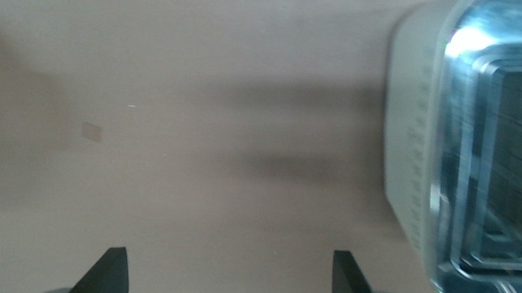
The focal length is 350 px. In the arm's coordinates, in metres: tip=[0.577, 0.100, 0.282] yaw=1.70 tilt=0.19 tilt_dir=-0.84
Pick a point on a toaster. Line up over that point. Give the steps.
Toaster: pixel (471, 158)
Where the gripper would land: (281, 127)
Gap right in the image ≈ 0.145 m
Gap up in the image ≈ 0.021 m (as if seen from straight overhead; perspective puts the point's pixel below the landing spot)
Image right, in the arm's axes = (cos(yaw), sin(yaw)) = (cos(1.70), sin(1.70)) = (-0.129, 0.992)
Image up, in the arm's axes = (-sin(yaw), cos(yaw)) = (-0.992, -0.129)
Move = gap right × image right + gap up × image up = 0.145 × (-0.129, 0.992) + 0.021 × (-0.992, -0.129) = (-0.040, 0.141) m
Target = tip + move = (0.577, 0.100) + (-0.040, 0.141) = (0.537, 0.241) m
Distance to move = √((-0.040)² + 0.141²) = 0.147 m
Lined up before moving (within 0.02 m)? 0.147 ≥ 0.02, so no
